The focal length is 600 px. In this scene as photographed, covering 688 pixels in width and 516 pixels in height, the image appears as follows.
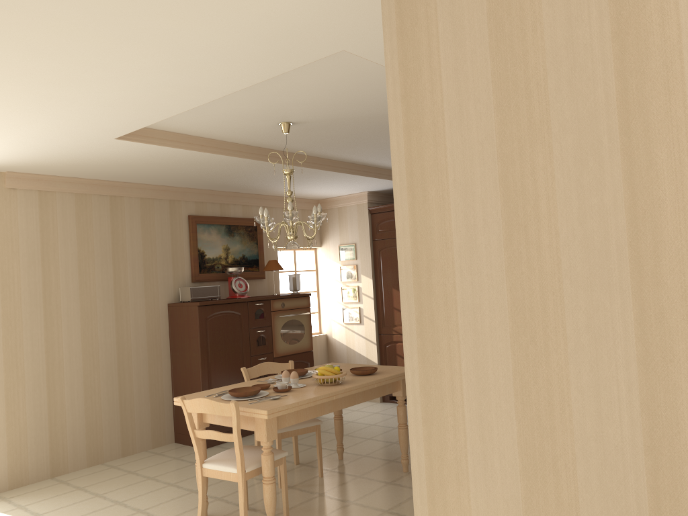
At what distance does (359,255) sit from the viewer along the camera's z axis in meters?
7.18

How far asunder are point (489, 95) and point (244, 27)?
3.81 ft

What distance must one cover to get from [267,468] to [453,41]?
103 inches

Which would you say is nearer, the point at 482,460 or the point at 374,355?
the point at 482,460

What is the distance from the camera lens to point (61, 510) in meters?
4.12

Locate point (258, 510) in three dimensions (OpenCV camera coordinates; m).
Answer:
(-0.56, 1.65, 3.91)

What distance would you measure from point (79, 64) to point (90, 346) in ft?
10.5

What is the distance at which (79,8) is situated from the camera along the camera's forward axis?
2124 mm

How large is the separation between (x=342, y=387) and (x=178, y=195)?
304 centimetres

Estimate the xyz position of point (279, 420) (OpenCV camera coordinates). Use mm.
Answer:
(-381, 964, 3539)

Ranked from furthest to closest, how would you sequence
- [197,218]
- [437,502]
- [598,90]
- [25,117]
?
[197,218] > [25,117] > [437,502] > [598,90]

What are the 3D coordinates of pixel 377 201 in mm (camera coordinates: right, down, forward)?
(403, -680, 7223)

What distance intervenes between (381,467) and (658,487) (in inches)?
135

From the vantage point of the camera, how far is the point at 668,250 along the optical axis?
54.4 inches

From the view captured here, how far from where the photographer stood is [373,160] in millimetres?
5753

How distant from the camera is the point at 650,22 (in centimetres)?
140

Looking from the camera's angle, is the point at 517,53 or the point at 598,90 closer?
the point at 598,90

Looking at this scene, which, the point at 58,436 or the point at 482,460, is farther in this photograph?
the point at 58,436

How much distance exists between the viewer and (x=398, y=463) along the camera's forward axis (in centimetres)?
471

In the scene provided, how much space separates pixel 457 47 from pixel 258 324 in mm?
4664

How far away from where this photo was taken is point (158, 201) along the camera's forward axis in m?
5.82

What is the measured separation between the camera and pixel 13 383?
15.4ft

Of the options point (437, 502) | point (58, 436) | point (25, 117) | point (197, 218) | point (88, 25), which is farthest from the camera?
point (197, 218)
